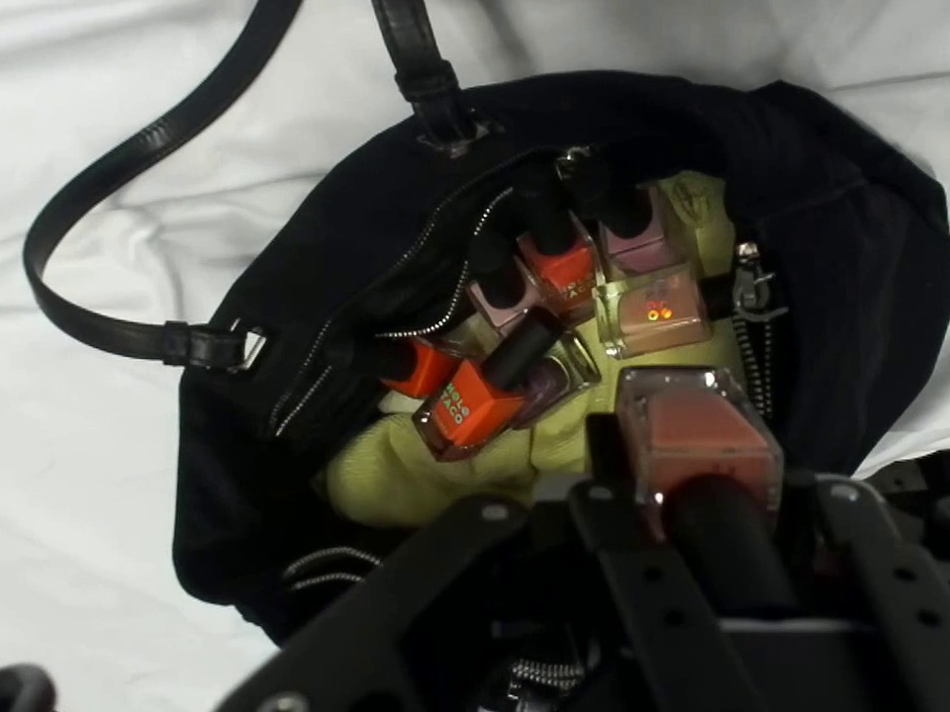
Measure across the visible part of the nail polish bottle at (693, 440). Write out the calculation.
Real size ≈ 2.8 cm
Edges: (627, 456), (765, 424)
Apparent size = √((765 - 627)² + (456 - 424)²) = 142 px
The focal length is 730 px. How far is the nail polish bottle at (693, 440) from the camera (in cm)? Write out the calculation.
Depth = focal length · real size / apparent size = 730 · 2.8 / 142 = 14.4 cm
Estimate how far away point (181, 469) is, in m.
0.268
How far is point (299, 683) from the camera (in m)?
0.083
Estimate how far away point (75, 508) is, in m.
0.497
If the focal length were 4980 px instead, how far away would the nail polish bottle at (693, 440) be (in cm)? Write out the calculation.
Depth = focal length · real size / apparent size = 4980 · 2.8 / 142 = 98.2 cm
